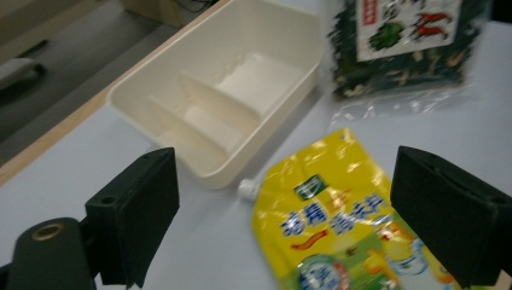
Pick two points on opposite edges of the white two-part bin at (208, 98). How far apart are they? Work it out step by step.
Actual span ~ 15.8 cm
Edge pixels: (183, 35), (282, 121)
Span in pixels = sqrt((282 - 183)**2 + (121 - 35)**2) = 131 px
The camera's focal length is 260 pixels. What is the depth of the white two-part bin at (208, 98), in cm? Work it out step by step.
Distance = focal length * actual span / span in pixels = 260 * 15.8 / 131 = 31.4 cm
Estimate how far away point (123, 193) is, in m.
0.07
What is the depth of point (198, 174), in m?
0.24
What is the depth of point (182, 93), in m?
0.34
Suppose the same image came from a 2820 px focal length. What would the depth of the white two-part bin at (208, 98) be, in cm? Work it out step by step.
Distance = focal length * actual span / span in pixels = 2820 * 15.8 / 131 = 340.1 cm
